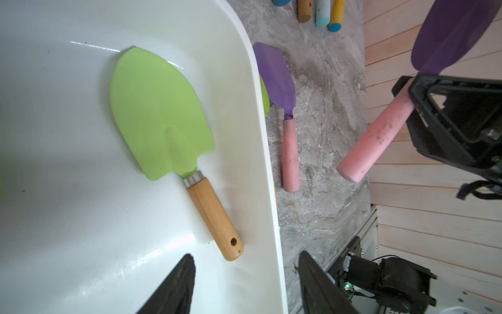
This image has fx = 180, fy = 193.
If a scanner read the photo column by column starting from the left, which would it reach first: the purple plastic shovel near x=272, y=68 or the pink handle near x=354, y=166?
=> The purple plastic shovel
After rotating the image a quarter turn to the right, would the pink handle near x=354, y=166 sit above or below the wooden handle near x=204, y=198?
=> Below
